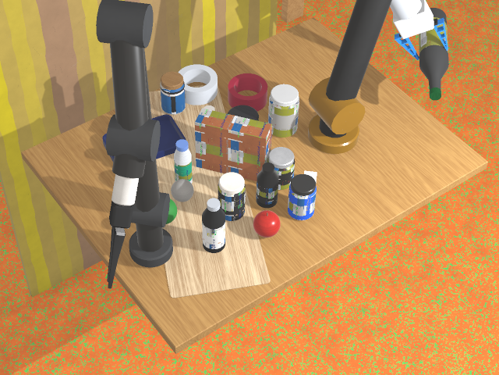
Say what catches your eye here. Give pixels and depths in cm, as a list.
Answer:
- ball (182, 190): 236.9 cm

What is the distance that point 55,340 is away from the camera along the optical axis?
3145 mm

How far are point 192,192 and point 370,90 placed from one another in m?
0.637

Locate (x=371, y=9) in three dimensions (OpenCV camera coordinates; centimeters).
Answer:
(28.5, -41.5, 225.8)

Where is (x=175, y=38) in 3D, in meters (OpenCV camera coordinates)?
(-0.222, -0.444, 2.884)

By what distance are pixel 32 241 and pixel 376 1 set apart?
1.420 m

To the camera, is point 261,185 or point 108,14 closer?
point 108,14

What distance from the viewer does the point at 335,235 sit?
2.351 meters

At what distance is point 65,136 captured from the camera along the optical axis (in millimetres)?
2556

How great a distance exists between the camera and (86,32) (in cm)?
265.2

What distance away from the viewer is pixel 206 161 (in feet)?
8.078

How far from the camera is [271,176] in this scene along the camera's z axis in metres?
2.336

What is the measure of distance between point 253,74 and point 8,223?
126.7 cm

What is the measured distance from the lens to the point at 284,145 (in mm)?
2550

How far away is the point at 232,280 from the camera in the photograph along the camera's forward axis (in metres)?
2.254

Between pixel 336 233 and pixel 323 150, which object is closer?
pixel 336 233

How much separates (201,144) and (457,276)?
4.334 feet

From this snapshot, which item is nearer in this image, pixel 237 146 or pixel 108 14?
pixel 108 14
